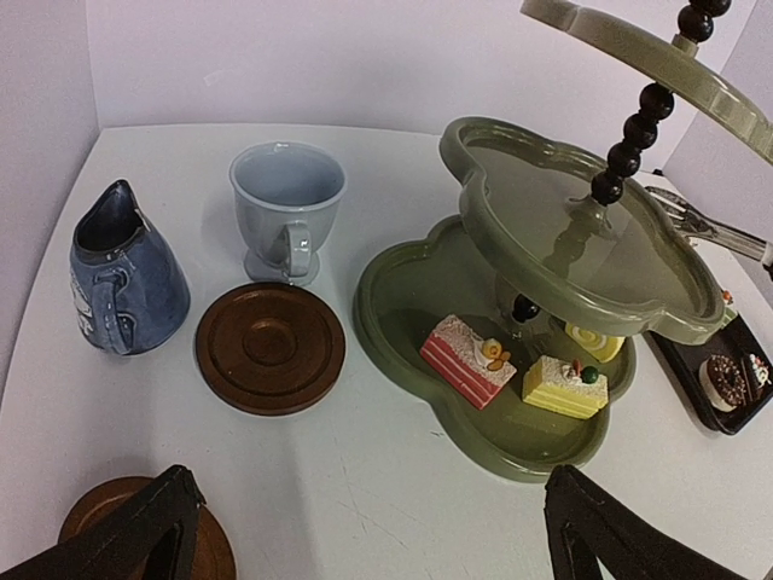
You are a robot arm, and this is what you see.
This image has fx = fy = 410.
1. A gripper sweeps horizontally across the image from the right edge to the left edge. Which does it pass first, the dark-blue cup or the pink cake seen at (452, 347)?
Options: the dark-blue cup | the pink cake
the pink cake
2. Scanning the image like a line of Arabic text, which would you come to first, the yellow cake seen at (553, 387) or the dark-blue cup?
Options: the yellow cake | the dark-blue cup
the yellow cake
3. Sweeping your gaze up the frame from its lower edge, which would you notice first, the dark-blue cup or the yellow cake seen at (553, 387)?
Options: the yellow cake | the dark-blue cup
the yellow cake
